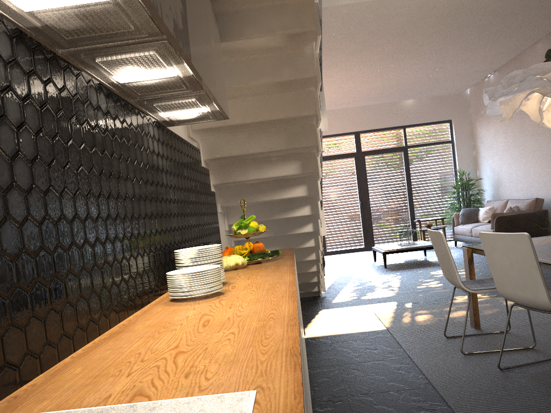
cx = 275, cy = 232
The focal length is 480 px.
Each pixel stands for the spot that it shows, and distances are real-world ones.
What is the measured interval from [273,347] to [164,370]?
0.24 m

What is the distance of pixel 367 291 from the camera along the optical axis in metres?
6.39

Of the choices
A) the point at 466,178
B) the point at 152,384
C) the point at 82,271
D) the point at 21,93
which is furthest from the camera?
the point at 466,178

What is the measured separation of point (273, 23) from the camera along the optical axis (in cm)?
259

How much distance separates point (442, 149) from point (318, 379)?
9540 millimetres

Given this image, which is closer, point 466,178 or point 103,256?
point 103,256

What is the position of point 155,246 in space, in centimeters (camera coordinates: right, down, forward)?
(-53, 6, 210)

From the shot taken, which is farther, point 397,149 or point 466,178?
point 397,149

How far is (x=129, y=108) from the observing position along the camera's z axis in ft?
6.41

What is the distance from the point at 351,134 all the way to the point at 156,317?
10513 millimetres

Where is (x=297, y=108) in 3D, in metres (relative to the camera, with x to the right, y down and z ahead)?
(0.15, -0.83, 3.19)

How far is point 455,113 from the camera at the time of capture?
11327mm

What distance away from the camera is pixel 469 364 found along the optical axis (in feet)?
10.6

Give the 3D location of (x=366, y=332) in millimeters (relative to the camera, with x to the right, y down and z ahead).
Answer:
(835, 916, 4390)

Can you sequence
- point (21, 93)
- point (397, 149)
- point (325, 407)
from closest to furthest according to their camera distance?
1. point (21, 93)
2. point (325, 407)
3. point (397, 149)

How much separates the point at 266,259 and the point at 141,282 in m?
1.23

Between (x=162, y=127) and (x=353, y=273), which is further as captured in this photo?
(x=353, y=273)

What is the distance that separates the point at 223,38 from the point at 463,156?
10011 millimetres

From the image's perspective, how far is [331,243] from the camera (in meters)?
11.7

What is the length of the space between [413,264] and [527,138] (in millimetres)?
3261

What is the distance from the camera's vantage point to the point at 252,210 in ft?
14.5

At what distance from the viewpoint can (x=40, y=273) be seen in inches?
44.8

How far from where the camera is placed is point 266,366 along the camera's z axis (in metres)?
0.95
